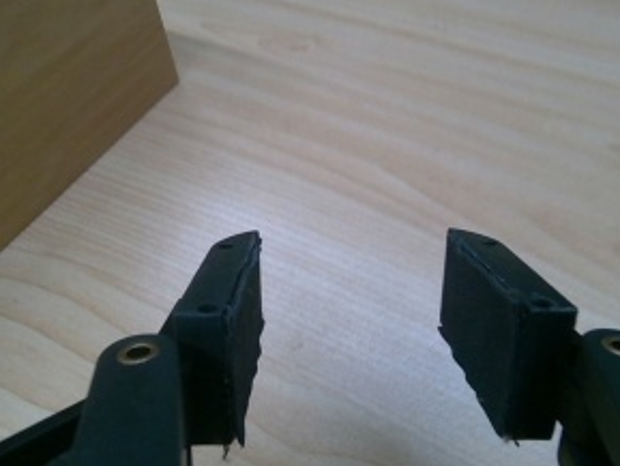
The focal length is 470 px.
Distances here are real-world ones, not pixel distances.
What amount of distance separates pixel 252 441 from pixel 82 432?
0.088 metres

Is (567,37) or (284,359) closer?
(284,359)

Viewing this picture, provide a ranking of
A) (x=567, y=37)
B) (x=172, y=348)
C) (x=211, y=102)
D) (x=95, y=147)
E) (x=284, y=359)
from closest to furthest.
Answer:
(x=172, y=348), (x=284, y=359), (x=95, y=147), (x=211, y=102), (x=567, y=37)

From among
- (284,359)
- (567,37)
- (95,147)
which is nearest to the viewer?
(284,359)

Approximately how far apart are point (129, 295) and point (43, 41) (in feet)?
0.304

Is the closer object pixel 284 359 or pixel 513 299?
pixel 513 299

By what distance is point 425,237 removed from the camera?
17.3 cm

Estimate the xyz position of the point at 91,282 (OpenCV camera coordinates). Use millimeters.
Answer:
(-78, 18, 166)

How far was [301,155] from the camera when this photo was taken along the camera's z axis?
0.200 meters

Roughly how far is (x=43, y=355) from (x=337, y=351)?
0.312 ft

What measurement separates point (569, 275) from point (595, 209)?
3.5cm

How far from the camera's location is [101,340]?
0.153 meters

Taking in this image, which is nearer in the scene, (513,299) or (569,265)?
(513,299)

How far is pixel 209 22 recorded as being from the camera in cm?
26.5

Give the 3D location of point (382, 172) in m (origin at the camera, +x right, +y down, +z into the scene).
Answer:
(0.030, -0.025, 0.193)

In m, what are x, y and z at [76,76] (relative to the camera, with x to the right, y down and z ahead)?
(-0.090, -0.060, 0.179)

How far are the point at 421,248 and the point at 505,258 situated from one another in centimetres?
8.7

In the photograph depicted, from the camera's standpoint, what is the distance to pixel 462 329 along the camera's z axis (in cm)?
8.9

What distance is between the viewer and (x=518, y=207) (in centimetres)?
18.0

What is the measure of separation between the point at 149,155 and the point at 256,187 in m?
0.052

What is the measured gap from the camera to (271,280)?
164 mm

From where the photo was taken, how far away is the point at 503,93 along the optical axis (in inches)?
8.69

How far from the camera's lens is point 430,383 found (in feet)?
0.463
